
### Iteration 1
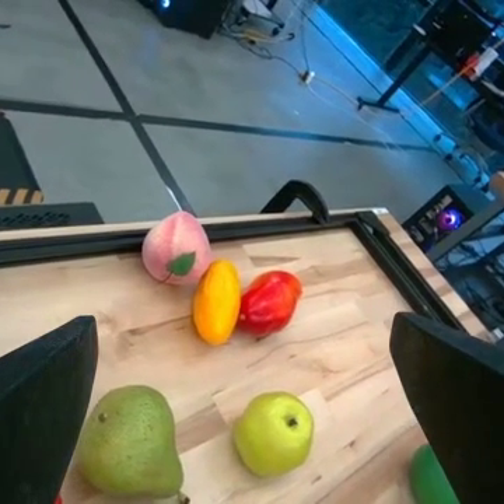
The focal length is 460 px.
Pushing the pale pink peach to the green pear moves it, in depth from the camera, closer
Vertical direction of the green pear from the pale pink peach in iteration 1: down
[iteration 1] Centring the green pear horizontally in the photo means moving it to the right.

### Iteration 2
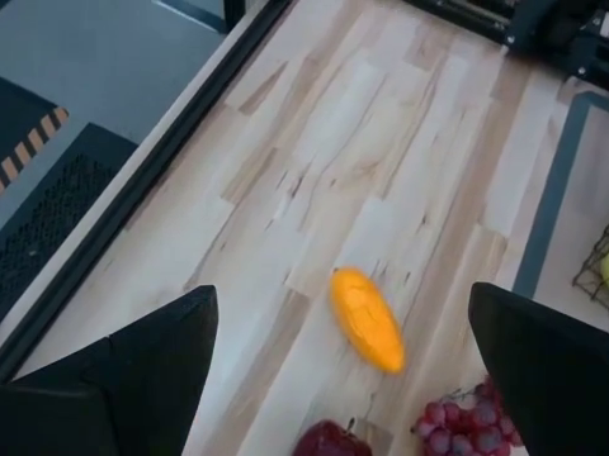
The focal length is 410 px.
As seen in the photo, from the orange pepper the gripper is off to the left.
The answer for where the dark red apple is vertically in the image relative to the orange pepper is down.
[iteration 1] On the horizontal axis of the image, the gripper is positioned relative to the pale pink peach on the right.
